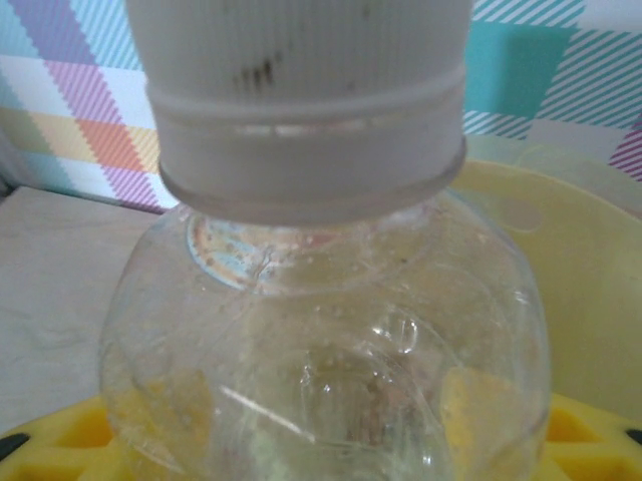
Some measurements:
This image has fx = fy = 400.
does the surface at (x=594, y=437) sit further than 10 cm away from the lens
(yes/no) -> No
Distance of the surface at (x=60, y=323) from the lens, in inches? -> ~21.6 in
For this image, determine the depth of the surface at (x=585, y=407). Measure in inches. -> ~2.7 in
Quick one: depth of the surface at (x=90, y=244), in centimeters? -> ~64.3 cm
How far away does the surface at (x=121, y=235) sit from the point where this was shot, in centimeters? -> ~65.3 cm
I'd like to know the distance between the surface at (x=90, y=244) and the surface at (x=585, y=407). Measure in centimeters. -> ~71.1 cm
